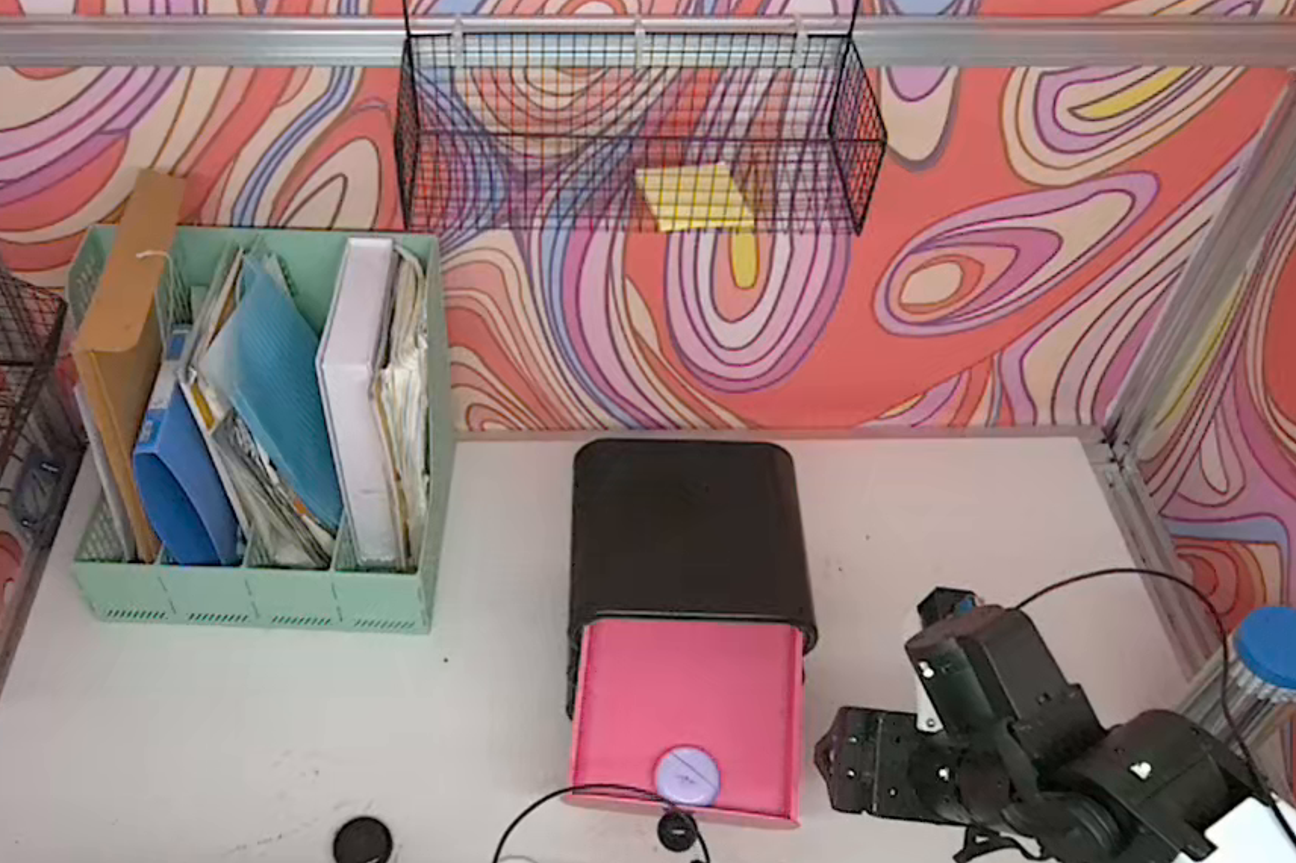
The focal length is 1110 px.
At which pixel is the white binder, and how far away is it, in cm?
(367, 514), 104.7 cm
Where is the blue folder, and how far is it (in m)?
(188, 504), 0.951 m
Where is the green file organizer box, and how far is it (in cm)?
(299, 480), 99.9 cm
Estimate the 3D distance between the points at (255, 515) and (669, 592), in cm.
40.6
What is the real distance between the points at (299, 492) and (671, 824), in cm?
44.5
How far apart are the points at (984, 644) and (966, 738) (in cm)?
5.9
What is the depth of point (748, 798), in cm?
84.9
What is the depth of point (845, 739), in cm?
70.4
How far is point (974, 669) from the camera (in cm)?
58.4
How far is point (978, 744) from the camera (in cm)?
60.4
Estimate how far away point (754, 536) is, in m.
0.93
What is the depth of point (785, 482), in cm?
96.7
